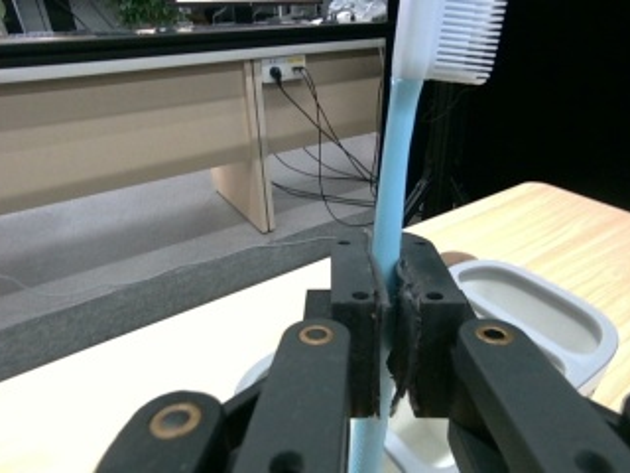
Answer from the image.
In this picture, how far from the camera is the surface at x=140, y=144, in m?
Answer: around 1.419 m
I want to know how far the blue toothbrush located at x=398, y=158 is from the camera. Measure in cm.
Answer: around 9.1 cm
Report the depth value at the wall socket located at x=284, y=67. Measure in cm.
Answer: around 151.2 cm
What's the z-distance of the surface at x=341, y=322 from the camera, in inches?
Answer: around 3.2 in
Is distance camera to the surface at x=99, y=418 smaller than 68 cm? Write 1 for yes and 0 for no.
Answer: 1
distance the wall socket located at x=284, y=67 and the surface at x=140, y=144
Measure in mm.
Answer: around 551 mm
